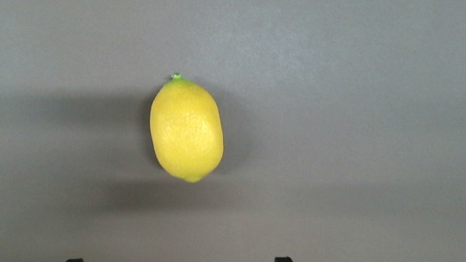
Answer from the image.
**Question:** Is the breadth of the lemon smaller than 40 mm? (yes/no)
**Answer:** No

**Question:** Along its longest axis, how long is the lemon? (in millimetres) Tell me briefly.
**Answer:** The real-world length of the lemon comes to approximately 95 mm.

